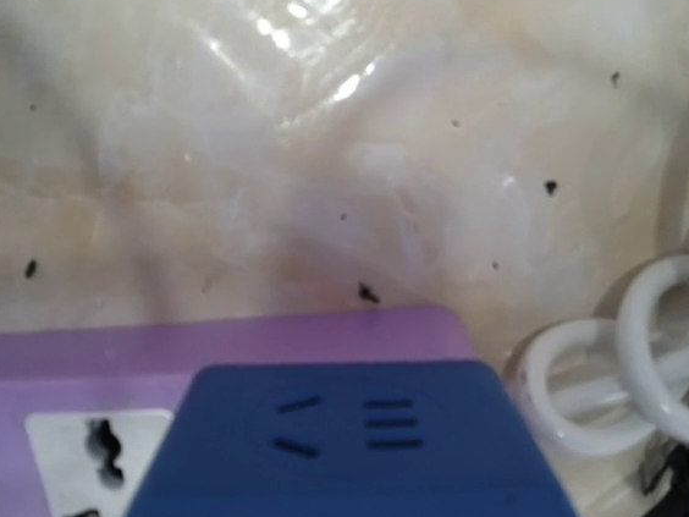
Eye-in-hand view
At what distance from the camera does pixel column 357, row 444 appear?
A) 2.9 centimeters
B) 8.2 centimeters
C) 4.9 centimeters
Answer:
B) 8.2 centimeters
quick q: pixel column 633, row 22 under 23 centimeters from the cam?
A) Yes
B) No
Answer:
A) Yes
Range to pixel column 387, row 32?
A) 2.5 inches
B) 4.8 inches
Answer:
B) 4.8 inches
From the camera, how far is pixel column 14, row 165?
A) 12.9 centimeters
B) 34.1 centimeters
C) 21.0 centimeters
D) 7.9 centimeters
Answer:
A) 12.9 centimeters
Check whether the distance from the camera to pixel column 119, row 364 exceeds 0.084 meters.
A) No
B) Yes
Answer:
B) Yes
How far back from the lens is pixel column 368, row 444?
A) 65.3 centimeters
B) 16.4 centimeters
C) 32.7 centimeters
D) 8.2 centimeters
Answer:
D) 8.2 centimeters
